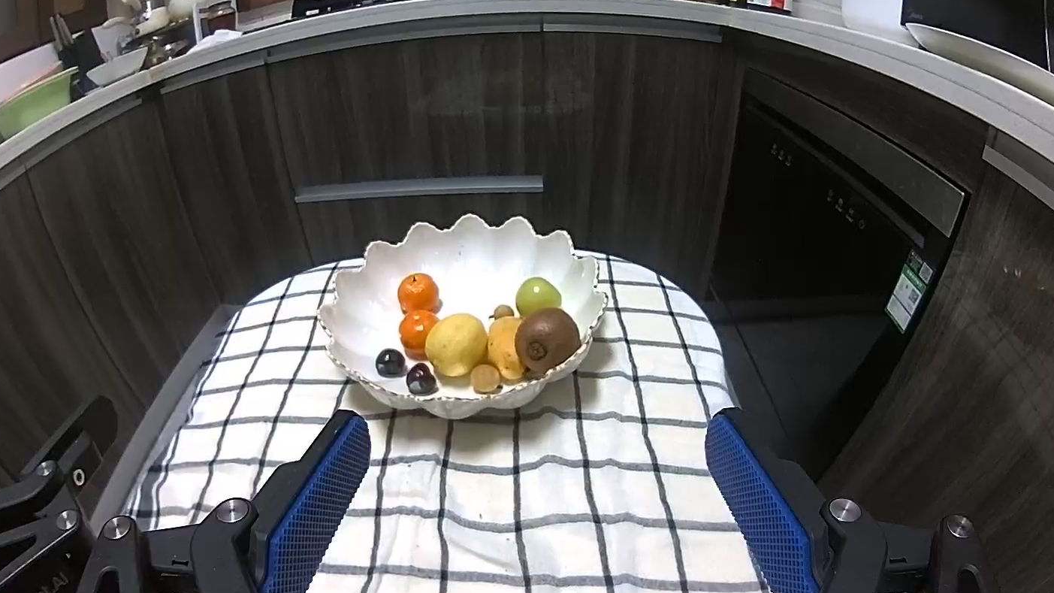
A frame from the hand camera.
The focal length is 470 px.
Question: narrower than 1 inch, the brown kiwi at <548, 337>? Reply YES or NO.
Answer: NO

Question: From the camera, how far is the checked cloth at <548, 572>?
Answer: 11.0 inches

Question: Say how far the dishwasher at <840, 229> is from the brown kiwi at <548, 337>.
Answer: 17.3 inches

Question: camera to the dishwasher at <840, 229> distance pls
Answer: 20.7 inches

